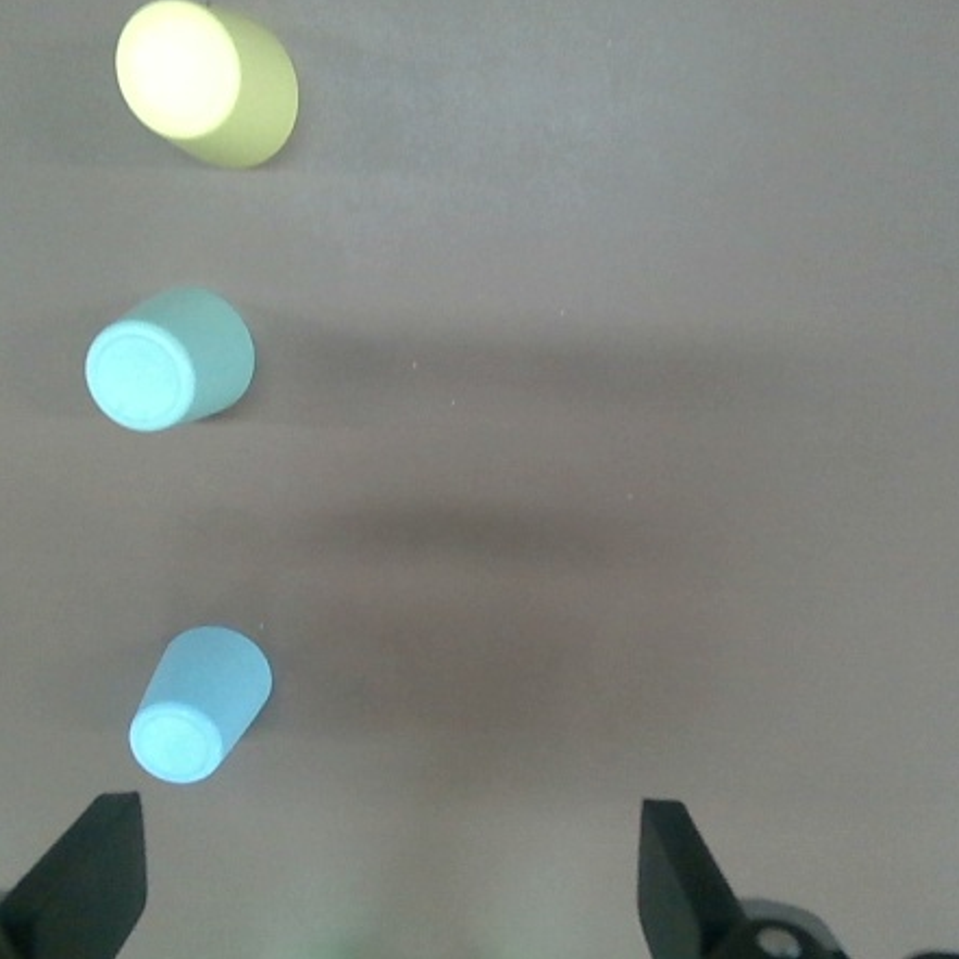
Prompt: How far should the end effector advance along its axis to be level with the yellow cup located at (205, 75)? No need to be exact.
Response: 24 cm

